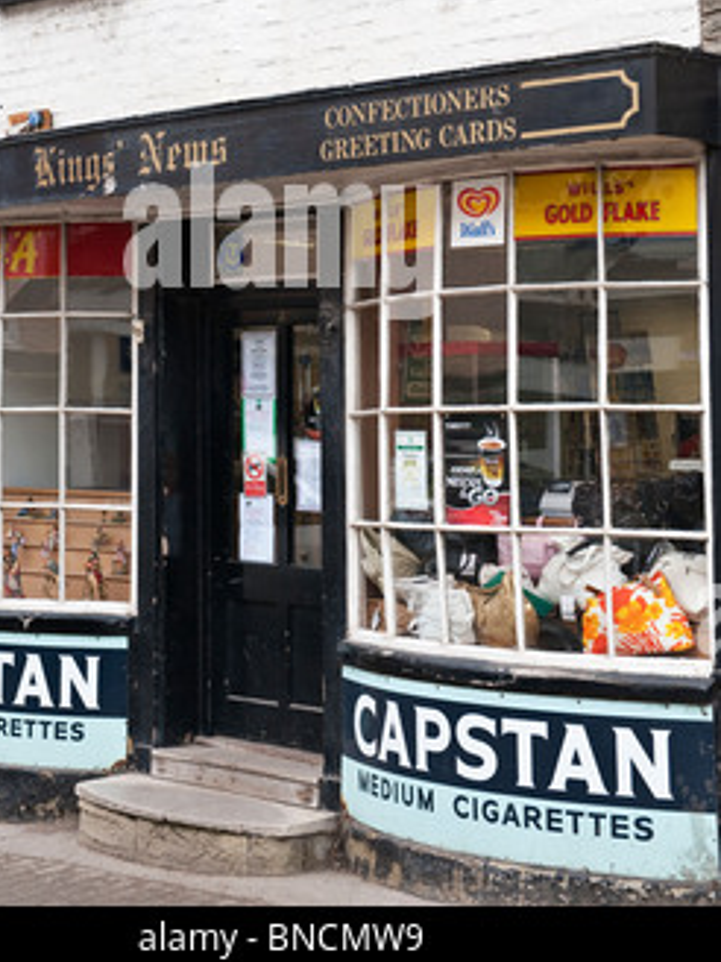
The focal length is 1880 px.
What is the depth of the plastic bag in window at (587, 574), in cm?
731.2
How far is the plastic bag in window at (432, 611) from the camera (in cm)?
777.3
